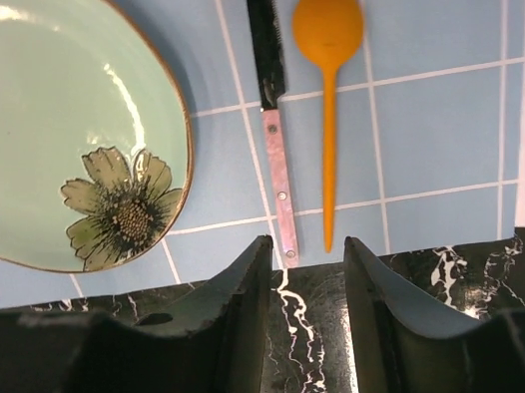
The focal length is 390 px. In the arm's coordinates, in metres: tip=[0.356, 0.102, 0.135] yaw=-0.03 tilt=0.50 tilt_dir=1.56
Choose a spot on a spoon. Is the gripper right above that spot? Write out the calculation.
Spoon: pixel (328, 16)
Where the gripper would land: (310, 157)
Offset right in the image ≈ 0.012 m
Offset up in the image ≈ 0.087 m
Image right, in the arm's axes = (cos(yaw), sin(yaw)) = (cos(-0.03), sin(-0.03)) = (1.000, -0.030)
Image up, in the arm's axes = (-sin(yaw), cos(yaw)) = (0.030, 1.000)
Move = offset right * image right + offset up * image up = 0.012 * (1.000, -0.030) + 0.087 * (0.030, 1.000) = (0.015, 0.087) m
Goal = tip + move = (0.356, 0.102) + (0.015, 0.087) = (0.371, 0.189) m
Length of the move = sqrt(0.015^2 + 0.087^2) = 0.088 m
Lined up (within 0.02 m)? 0.088 >= 0.02, so no
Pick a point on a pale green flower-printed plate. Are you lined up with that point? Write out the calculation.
Pale green flower-printed plate: pixel (91, 156)
Where the gripper would land: (310, 157)
Offset right in the image ≈ -0.145 m
Offset up in the image ≈ 0.006 m
Image right, in the arm's axes = (cos(yaw), sin(yaw)) = (cos(-0.03), sin(-0.03)) = (1.000, -0.030)
Image up, in the arm's axes = (-sin(yaw), cos(yaw)) = (0.030, 1.000)
Move = offset right * image right + offset up * image up = -0.145 * (1.000, -0.030) + 0.006 * (0.030, 1.000) = (-0.145, 0.010) m
Goal = tip + move = (0.356, 0.102) + (-0.145, 0.010) = (0.211, 0.112) m
Length of the move = sqrt((-0.145)^2 + 0.010^2) = 0.145 m
Lined up (within 0.02 m)? 0.145 >= 0.02, so no
